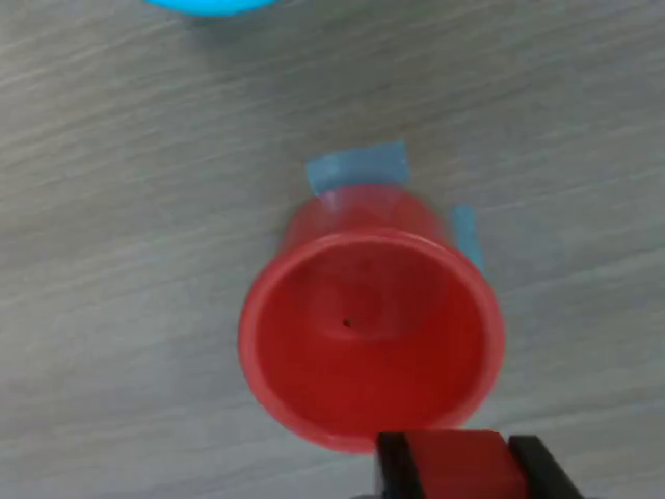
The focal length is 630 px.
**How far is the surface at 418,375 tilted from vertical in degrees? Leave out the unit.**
5

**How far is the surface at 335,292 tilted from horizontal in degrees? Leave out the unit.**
7

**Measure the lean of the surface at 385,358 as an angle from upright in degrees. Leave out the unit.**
4

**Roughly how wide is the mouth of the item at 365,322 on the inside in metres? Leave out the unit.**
0.088

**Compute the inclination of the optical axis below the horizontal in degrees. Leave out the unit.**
66

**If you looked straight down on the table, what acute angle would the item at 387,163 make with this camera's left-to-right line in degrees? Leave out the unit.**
11

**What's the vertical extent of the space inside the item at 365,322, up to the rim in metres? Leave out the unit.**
0.066

